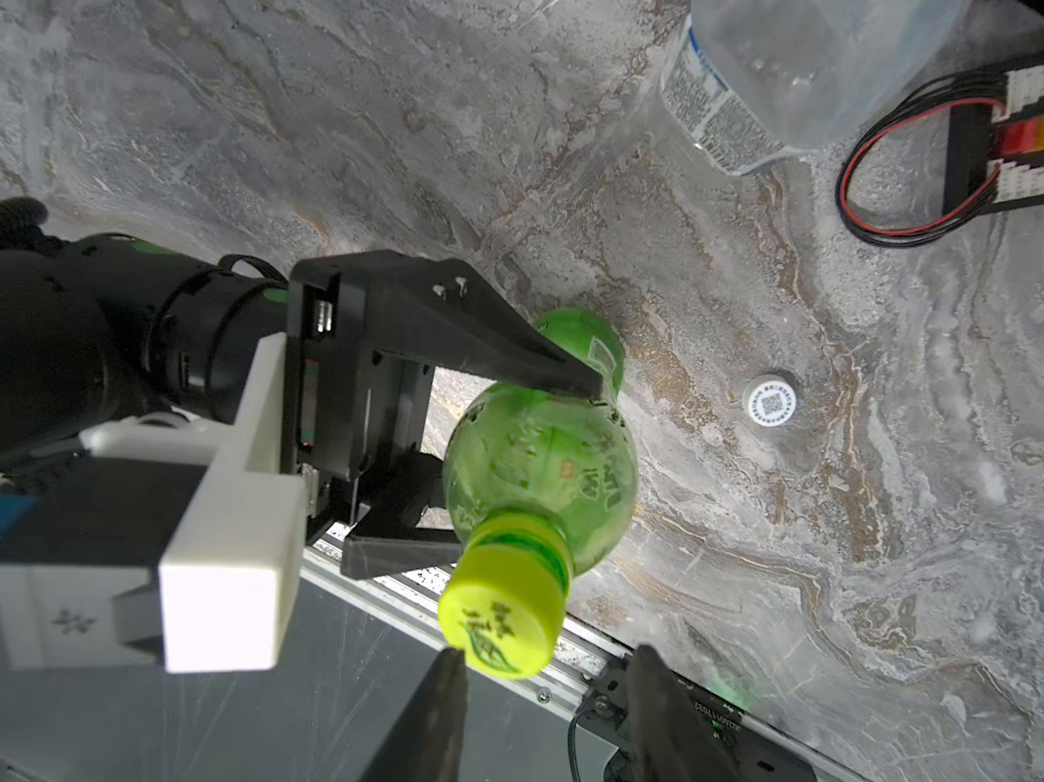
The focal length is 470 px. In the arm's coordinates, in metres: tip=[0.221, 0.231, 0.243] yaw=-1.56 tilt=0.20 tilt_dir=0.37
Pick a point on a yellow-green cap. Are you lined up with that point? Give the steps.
Yellow-green cap: pixel (500, 615)
Where the gripper would land: (556, 636)
Gap right in the picture: about -0.013 m
Gap up in the picture: about 0.004 m
Picture right, in the arm's axes = (cos(yaw), sin(yaw)) = (cos(-1.56), sin(-1.56)) = (0.011, -1.000)
Picture up, in the arm's axes = (-sin(yaw), cos(yaw)) = (1.000, 0.011)
Move = gap right * picture right + gap up * picture up = -0.013 * (0.011, -1.000) + 0.004 * (1.000, 0.011) = (0.004, 0.013) m
Goal = tip + move = (0.221, 0.231) + (0.004, 0.013) = (0.225, 0.244) m
Distance to move = sqrt(0.004^2 + 0.013^2) = 0.014 m
Lined up (within 0.02 m)? 0.014 < 0.02, so yes
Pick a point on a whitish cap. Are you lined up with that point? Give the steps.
Whitish cap: pixel (770, 401)
Where the gripper would land: (556, 636)
Gap right in the picture: about 0.125 m
Gap up in the picture: about -0.003 m
Picture right, in the arm's axes = (cos(yaw), sin(yaw)) = (cos(-1.56), sin(-1.56)) = (0.011, -1.000)
Picture up, in the arm's axes = (-sin(yaw), cos(yaw)) = (1.000, 0.011)
Move = gap right * picture right + gap up * picture up = 0.125 * (0.011, -1.000) + (-0.003) * (1.000, 0.011) = (-0.002, -0.125) m
Goal = tip + move = (0.221, 0.231) + (-0.002, -0.125) = (0.219, 0.106) m
Distance to move = sqrt((-0.002)^2 + (-0.125)^2) = 0.125 m
Lined up (within 0.02 m)? 0.125 >= 0.02, so no
